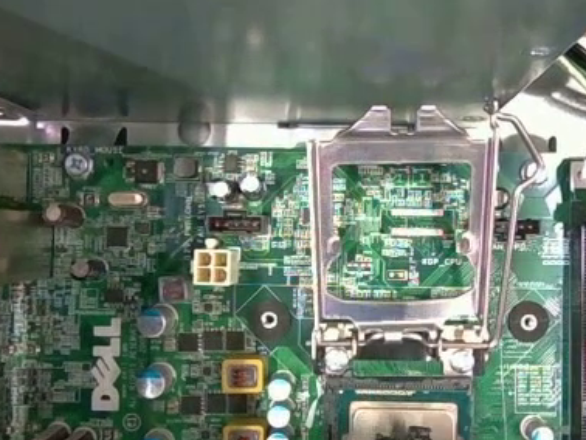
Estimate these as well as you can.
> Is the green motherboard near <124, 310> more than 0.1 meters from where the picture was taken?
yes
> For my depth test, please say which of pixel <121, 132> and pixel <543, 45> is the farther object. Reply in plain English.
Of pixel <121, 132> and pixel <543, 45>, the one farther from the camera is pixel <121, 132>.
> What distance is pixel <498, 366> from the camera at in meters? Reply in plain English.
Pixel <498, 366> sits 0.173 meters from the camera.
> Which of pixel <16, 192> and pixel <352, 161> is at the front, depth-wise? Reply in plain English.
Between pixel <352, 161> and pixel <16, 192>, the nearer to the camera turns out to be pixel <352, 161>.
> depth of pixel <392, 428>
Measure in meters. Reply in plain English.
Pixel <392, 428> appears at a camera distance of 0.170 meters.
